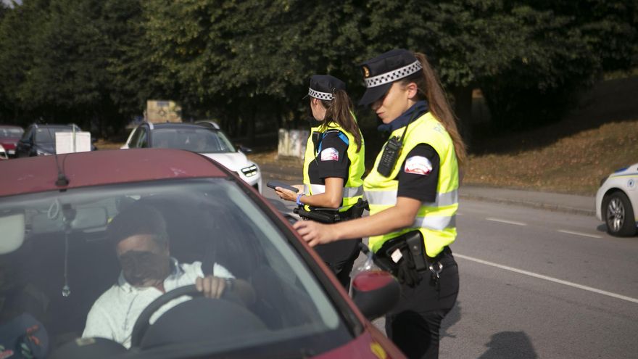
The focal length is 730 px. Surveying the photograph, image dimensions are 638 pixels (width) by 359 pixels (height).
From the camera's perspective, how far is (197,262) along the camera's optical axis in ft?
9.17

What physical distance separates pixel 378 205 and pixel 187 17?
30.8 metres

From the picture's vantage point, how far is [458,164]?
319 cm

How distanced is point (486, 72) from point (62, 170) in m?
20.1

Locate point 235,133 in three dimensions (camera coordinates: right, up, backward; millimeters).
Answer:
(-5987, 3294, -52719)

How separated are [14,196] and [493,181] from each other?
65.3 ft

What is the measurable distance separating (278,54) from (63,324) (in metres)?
23.0

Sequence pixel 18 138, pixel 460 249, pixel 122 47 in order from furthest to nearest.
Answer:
pixel 122 47, pixel 18 138, pixel 460 249

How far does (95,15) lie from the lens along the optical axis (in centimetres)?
4978

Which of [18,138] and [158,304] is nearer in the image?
[158,304]

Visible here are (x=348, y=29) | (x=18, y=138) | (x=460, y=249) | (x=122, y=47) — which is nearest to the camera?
(x=460, y=249)

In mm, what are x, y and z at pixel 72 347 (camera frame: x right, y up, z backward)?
(-808, -548, -2393)

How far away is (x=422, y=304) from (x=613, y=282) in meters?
5.75

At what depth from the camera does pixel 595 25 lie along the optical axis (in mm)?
23547

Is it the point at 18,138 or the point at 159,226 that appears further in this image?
the point at 18,138

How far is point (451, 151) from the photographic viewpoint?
3047mm

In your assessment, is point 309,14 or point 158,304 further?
point 309,14

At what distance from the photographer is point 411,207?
294 centimetres

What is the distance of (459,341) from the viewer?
574 cm

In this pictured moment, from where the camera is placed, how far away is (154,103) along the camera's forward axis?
3834 centimetres

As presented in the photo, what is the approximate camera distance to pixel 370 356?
2225 mm

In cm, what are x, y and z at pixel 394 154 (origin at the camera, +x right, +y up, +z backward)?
(31, 10, -305)

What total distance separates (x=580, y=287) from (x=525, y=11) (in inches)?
624
